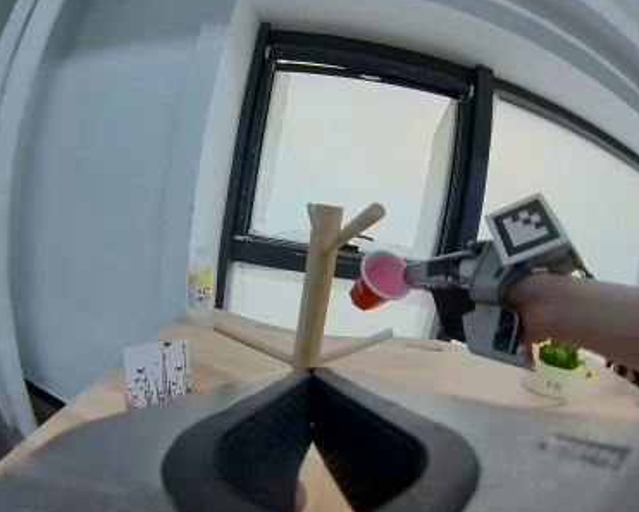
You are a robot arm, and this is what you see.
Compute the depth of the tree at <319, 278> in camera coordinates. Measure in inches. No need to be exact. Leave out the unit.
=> 7
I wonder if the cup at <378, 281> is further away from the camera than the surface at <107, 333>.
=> no
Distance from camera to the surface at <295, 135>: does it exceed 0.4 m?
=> yes
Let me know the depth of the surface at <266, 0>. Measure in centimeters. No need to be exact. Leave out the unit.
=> 65
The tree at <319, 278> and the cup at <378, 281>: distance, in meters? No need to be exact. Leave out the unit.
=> 0.17
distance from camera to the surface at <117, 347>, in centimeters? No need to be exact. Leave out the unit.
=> 74
